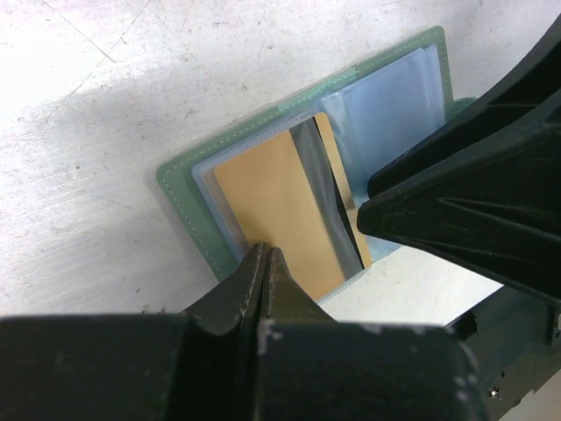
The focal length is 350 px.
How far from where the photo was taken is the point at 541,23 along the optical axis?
0.213 meters

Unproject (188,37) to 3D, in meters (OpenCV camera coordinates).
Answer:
(-0.033, -0.066, 0.127)

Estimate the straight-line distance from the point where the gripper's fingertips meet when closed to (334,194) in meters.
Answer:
0.043

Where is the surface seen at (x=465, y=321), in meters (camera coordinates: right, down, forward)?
(0.147, 0.084, 0.268)

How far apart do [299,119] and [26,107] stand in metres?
0.099

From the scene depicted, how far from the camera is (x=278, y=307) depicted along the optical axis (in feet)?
0.268

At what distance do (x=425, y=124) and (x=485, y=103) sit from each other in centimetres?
5.2

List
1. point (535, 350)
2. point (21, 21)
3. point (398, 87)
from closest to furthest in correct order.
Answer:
point (21, 21), point (398, 87), point (535, 350)

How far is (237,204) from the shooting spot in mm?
147

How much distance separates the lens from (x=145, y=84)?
0.408ft

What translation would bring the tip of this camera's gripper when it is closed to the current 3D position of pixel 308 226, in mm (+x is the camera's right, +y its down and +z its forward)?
(19, -11, 11)

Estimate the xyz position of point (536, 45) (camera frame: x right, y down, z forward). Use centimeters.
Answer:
(9.7, -6.3, 12.8)

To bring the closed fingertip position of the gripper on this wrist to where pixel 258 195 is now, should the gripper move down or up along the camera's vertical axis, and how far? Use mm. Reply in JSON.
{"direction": "up", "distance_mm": 25}

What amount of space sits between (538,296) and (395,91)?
0.111 metres

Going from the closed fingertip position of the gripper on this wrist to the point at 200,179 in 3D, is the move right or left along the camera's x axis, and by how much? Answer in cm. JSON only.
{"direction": "left", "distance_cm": 2.7}

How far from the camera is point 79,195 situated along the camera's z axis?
124 mm

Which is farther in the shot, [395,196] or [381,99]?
[381,99]

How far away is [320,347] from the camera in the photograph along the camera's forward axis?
0.031 meters

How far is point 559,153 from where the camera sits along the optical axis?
0.099 metres

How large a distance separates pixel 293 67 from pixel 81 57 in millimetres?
80

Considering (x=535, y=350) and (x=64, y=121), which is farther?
(x=535, y=350)

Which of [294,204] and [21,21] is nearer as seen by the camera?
[21,21]

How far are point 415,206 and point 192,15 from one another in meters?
0.109

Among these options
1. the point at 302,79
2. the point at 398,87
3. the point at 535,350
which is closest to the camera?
the point at 302,79

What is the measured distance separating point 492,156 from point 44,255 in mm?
156

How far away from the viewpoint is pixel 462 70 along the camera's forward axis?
194mm

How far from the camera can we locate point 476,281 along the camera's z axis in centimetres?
25.5
